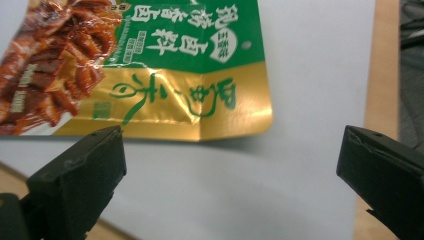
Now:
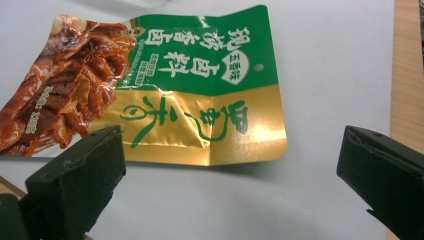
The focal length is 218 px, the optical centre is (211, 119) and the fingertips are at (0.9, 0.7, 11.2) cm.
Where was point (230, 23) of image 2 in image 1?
[219, 1]
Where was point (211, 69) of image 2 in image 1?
[200, 47]
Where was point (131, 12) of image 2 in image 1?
out of view
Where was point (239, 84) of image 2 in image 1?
[227, 62]
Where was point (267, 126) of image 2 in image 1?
[254, 102]
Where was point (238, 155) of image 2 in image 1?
[227, 130]
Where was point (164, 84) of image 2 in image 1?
[153, 62]
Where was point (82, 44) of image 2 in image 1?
[64, 20]
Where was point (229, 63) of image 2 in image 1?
[217, 41]
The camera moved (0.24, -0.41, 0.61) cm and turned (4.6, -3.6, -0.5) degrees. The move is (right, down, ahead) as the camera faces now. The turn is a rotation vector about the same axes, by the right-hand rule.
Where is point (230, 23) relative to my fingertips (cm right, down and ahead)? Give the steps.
Match in image 1: (219, 1)
Lens distortion: small
Without the rotation = (219, 1) rotated by (-4.6, 3.6, 0.5) degrees = (233, 22)
Shift in x = 233 - 230 = 3 px, too small to triangulate
Estimated depth ≈ 22.3 cm
Right of the camera = (x - centre x) × depth / focal length = (230 - 211) × 22.3 / 218 = 1.9 cm
Down from the camera = (y - centre y) × depth / focal length = (23 - 119) × 22.3 / 218 = -9.8 cm
Offset = (right, down, depth) - fingertips = (1.9, -9.8, 22.3) - (0.9, 0.7, 11.2) = (1.0, -10.5, 11.1) cm
Between the fingers? no
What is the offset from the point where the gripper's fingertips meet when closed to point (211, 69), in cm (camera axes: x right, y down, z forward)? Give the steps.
Match in image 1: (200, 47)
Lens distortion: small
Without the rotation = (200, 47) rotated by (-4.6, 3.6, 0.5) degrees = (214, 66)
Shift in x = 214 - 211 = 3 px, too small to triangulate
Estimated depth ≈ 19.6 cm
Right of the camera = (x - centre x) × depth / focal length = (211 - 211) × 19.6 / 218 = 0.0 cm
Down from the camera = (y - centre y) × depth / focal length = (69 - 119) × 19.6 / 218 = -4.5 cm
Offset = (right, down, depth) - fingertips = (0.0, -4.5, 19.6) - (0.9, 0.7, 11.2) = (-0.9, -5.2, 8.4) cm
Between the fingers? no
